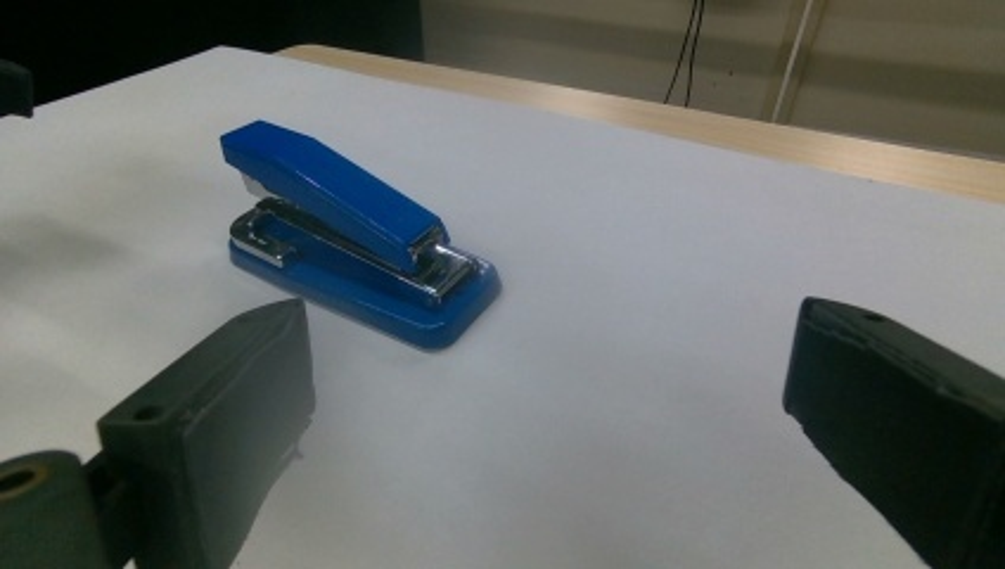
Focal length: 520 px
- Planning a pinch grasp: is the blue stapler at pixel (337, 238) narrower than the 0.09 m finger gap?
- Yes
